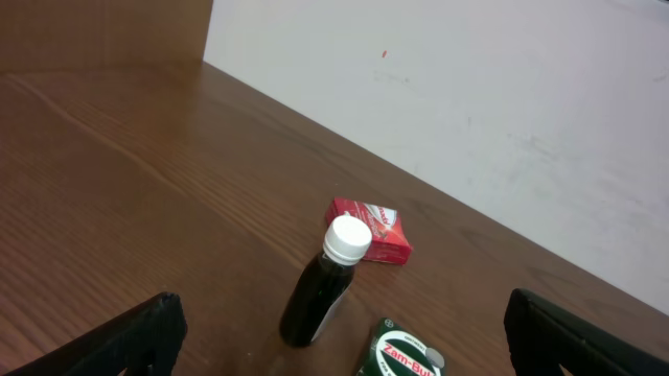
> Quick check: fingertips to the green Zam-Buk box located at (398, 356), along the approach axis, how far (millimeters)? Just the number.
108
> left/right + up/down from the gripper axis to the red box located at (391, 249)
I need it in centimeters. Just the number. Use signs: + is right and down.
(6.0, 15.3)
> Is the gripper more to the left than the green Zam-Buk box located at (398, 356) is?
yes
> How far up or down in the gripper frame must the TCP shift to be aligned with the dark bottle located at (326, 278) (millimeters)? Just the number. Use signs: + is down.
83
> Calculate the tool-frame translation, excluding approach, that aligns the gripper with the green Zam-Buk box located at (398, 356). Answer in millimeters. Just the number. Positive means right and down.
(49, 160)
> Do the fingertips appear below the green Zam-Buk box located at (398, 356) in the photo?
no
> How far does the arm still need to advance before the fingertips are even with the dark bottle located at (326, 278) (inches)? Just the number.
4.3
